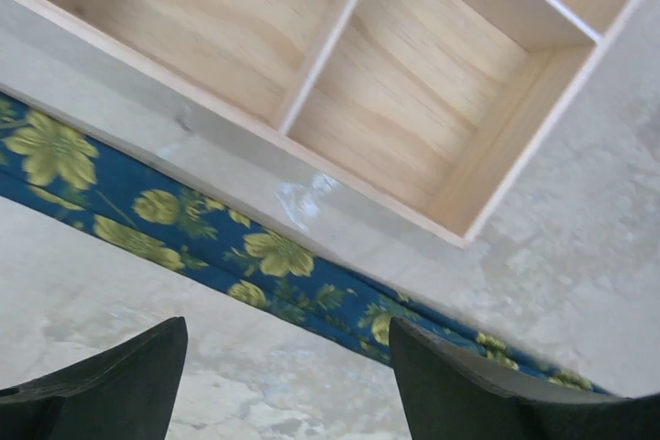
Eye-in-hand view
Query: Give me the fingertip distance to the wooden tray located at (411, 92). No need to be exact. Tell me briefly.
Result: Around 15 cm to the wooden tray.
